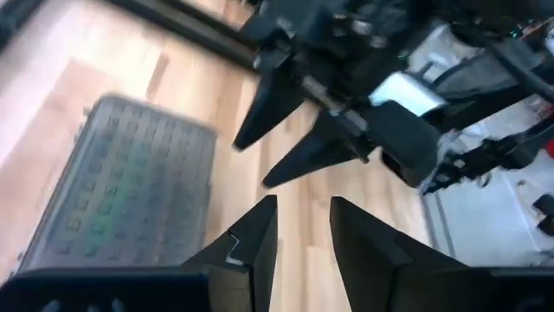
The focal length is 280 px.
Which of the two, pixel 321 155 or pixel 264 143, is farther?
pixel 264 143

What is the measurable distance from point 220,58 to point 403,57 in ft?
1.130

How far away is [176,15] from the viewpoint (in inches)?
16.51

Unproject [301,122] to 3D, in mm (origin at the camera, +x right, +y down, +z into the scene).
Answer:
(39, -65, 488)

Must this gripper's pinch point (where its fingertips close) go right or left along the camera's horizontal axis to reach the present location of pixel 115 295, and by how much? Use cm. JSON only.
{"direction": "left", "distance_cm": 3.1}

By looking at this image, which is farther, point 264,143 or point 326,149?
point 264,143

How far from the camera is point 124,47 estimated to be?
36.0 cm

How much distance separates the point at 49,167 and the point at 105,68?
13.6 cm

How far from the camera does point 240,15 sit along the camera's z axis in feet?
1.701

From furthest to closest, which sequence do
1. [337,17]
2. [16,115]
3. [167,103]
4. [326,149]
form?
[167,103] > [16,115] > [326,149] > [337,17]

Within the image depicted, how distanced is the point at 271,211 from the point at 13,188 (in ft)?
0.910

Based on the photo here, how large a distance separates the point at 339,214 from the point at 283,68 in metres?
0.141

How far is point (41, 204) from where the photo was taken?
25.0 centimetres

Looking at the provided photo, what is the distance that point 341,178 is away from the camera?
48.6 centimetres

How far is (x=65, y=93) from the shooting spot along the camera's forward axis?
0.298m

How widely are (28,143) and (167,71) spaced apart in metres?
0.179

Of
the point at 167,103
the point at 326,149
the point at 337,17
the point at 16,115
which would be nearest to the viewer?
the point at 337,17

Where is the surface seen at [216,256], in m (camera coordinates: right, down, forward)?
(-0.014, 0.021, 0.062)

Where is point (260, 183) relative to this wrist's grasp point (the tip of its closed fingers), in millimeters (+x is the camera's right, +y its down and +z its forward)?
(-37, 13, 279)

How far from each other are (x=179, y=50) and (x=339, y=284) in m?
0.407

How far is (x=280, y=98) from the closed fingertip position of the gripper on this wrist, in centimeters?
12.7

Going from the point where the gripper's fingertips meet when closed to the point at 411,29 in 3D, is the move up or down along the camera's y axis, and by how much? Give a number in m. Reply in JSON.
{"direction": "up", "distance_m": 0.092}

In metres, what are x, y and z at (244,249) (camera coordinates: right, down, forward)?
(-0.008, 0.021, 0.065)

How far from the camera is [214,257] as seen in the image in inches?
2.42

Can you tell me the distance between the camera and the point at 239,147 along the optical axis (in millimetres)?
230

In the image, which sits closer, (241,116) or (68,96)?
(68,96)

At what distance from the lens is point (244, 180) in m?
0.376
